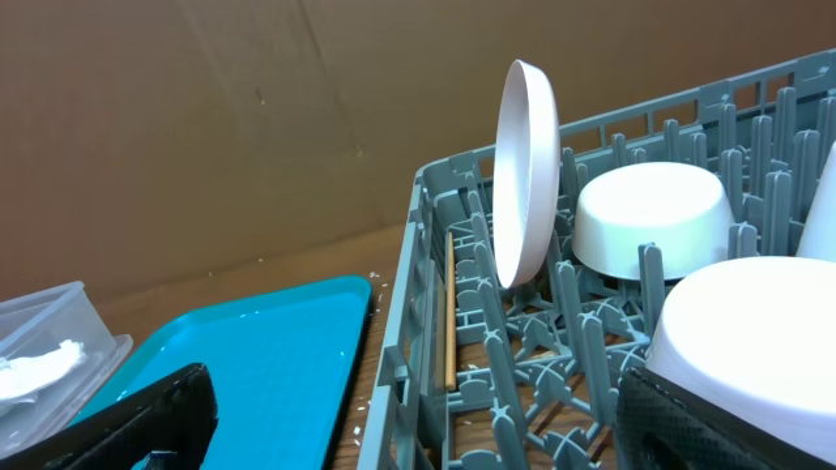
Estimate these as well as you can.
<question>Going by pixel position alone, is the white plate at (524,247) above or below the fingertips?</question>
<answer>above</answer>
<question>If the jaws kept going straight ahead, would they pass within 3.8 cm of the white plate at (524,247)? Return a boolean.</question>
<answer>false</answer>
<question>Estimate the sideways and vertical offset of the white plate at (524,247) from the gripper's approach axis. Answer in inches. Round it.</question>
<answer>3 to the right and 2 down</answer>
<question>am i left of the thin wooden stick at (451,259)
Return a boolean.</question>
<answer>true</answer>
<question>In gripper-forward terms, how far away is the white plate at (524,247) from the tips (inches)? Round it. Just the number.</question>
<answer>7</answer>
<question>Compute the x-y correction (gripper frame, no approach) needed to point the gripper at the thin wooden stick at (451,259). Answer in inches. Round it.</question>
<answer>2 to the right and 6 down</answer>
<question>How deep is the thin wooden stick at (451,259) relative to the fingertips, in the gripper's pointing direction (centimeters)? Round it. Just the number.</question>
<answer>34</answer>
